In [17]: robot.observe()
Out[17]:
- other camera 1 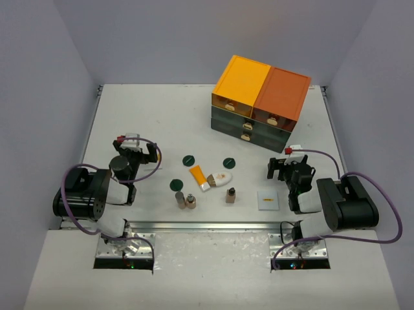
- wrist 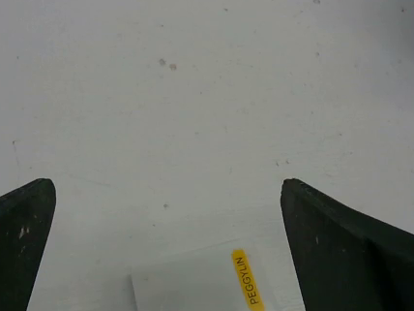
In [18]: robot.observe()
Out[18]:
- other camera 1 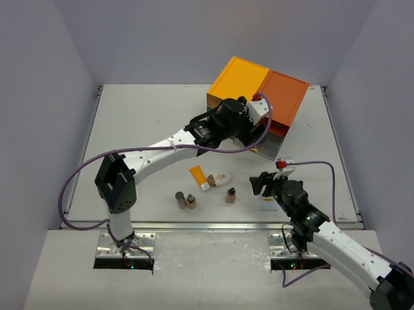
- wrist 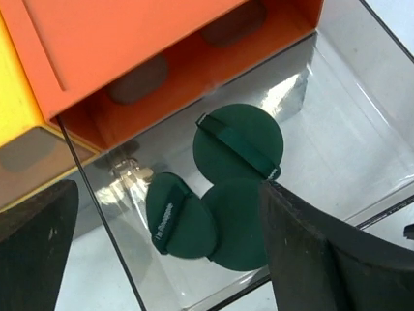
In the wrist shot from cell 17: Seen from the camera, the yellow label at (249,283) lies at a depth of 216 mm.
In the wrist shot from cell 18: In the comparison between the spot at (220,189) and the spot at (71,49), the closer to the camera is the spot at (71,49).
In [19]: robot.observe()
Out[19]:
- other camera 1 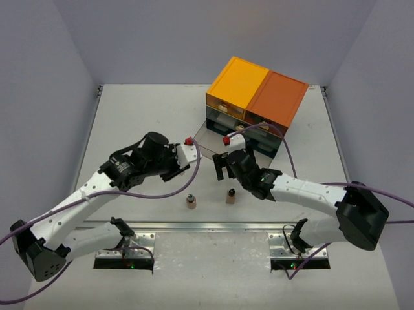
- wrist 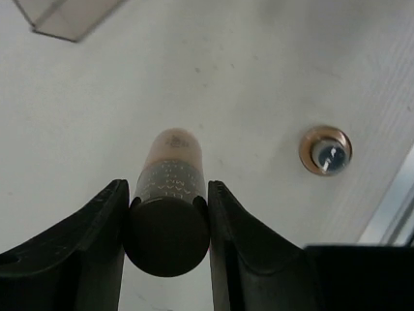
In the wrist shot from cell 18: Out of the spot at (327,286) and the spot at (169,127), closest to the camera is the spot at (327,286).
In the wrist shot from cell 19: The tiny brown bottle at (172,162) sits 154 mm from the camera.
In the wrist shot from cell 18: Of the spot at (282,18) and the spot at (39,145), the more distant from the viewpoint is the spot at (282,18).
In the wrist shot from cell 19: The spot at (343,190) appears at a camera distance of 327 mm.
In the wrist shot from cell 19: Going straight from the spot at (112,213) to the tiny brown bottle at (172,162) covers 47 mm.
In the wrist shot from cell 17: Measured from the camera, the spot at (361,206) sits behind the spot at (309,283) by 140 mm.
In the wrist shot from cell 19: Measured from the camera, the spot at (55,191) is 378 mm away.
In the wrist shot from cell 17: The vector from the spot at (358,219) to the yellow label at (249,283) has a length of 127 mm.
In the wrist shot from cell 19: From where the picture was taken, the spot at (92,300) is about 87 mm away.
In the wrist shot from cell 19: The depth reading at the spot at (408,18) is 304 mm.
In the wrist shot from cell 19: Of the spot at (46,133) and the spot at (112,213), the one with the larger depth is the spot at (46,133).
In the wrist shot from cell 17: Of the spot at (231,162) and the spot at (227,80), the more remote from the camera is the spot at (227,80).
